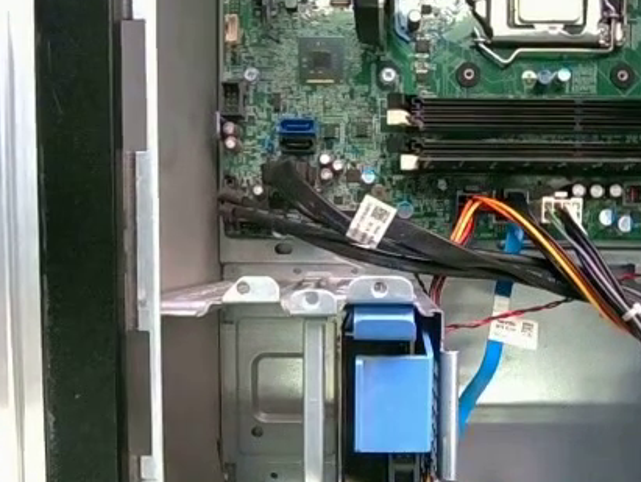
The distance between the camera and the spot at x=490, y=89 comes out to 29.7 centimetres.
The disk at x=390, y=384 is at a depth of 16.1 centimetres.
In terms of distance to the camera, between the spot at x=298, y=345 and the spot at x=308, y=470 the larger belongs to the spot at x=298, y=345.
